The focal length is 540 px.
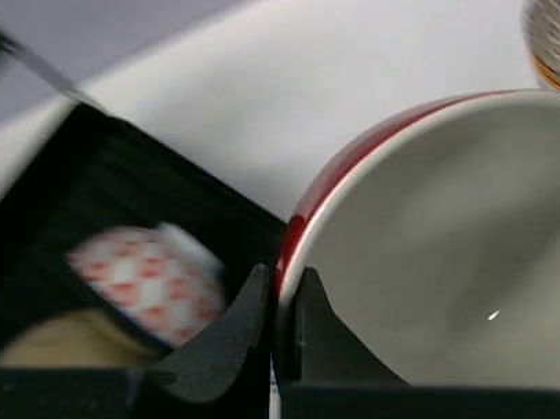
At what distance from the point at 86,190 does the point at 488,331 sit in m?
0.431

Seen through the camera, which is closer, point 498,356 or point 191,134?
point 498,356

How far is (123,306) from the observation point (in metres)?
0.317

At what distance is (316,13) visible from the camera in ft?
1.743

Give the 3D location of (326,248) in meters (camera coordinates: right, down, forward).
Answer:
(0.014, 0.011, 0.157)

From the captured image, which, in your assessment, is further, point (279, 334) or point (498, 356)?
point (498, 356)

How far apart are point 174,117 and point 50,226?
159mm

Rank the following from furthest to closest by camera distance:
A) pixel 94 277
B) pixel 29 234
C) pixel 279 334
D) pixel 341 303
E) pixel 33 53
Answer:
1. pixel 33 53
2. pixel 29 234
3. pixel 94 277
4. pixel 341 303
5. pixel 279 334

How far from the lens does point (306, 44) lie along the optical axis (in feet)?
1.714

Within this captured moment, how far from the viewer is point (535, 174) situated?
0.504 ft

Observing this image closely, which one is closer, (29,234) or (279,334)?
(279,334)

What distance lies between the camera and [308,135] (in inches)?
19.16

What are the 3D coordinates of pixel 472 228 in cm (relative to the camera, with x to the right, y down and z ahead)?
(6.2, 0.6, 17.1)

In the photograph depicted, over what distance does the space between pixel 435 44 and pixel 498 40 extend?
0.175ft

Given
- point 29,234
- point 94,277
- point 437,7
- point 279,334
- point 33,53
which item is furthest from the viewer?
point 33,53

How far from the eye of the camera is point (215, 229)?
45.5 centimetres

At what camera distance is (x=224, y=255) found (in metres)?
0.444

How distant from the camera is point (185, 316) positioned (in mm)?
338

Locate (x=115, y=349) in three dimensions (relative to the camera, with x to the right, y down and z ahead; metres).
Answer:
(-0.103, 0.088, 0.343)

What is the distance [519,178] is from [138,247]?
9.55 inches

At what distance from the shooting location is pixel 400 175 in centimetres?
15.7

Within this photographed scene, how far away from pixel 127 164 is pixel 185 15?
189mm

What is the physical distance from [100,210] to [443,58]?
33.8cm
